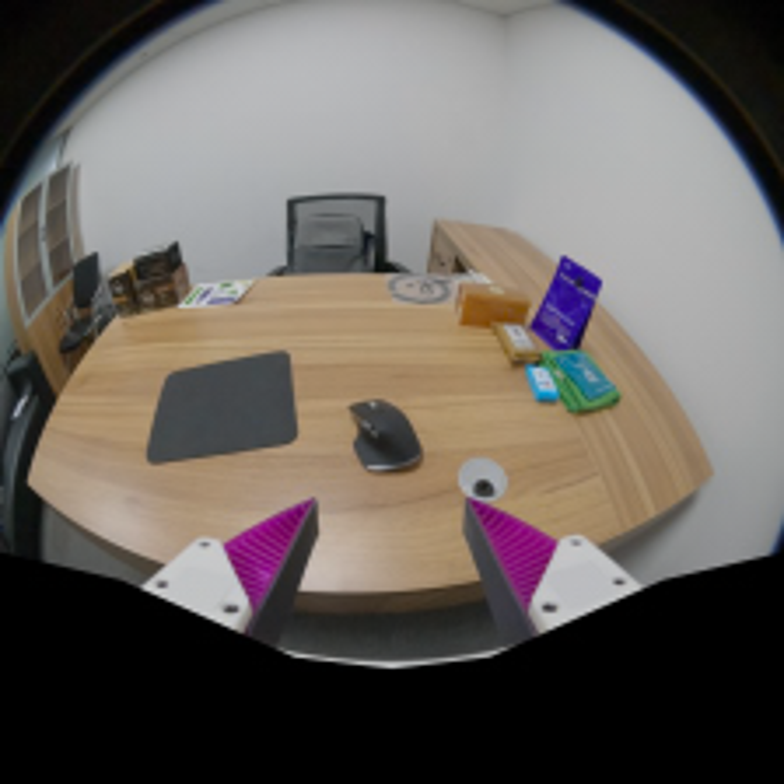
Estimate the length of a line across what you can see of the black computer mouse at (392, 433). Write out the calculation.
True size ≈ 7.6 cm
Opposite edges: (357, 437), (413, 432)
Size in the image = √((413 - 357)² + (437 - 432)²) = 56 px
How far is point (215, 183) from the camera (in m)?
1.30
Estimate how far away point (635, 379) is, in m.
0.57
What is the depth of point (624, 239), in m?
0.69
